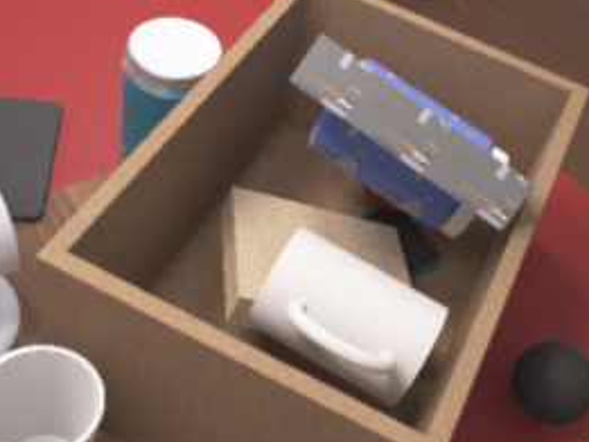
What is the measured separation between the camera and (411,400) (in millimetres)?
712

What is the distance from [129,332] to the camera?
54.5 centimetres

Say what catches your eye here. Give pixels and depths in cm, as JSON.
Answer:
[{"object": "cup", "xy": [37, 420], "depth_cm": 62.7}, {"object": "phone", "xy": [19, 152], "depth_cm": 80.3}]

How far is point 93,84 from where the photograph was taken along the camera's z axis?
889mm

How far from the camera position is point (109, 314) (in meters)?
0.542
